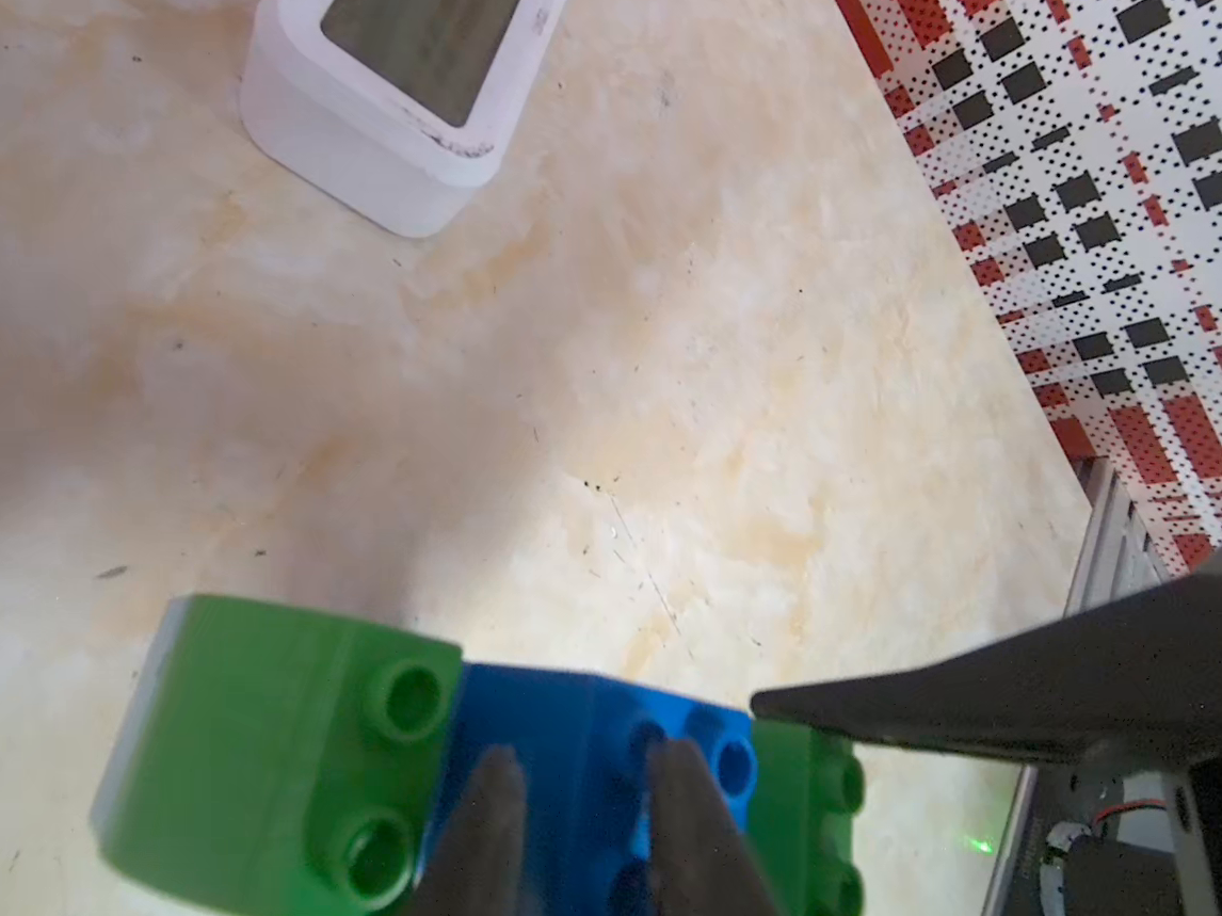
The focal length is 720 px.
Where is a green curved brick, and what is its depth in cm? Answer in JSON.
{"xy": [274, 769], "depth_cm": 8.5}
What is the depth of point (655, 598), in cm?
27.5
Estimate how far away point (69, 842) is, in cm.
16.4
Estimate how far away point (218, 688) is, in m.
0.091
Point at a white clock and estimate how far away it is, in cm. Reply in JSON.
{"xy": [409, 9], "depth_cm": 21.4}
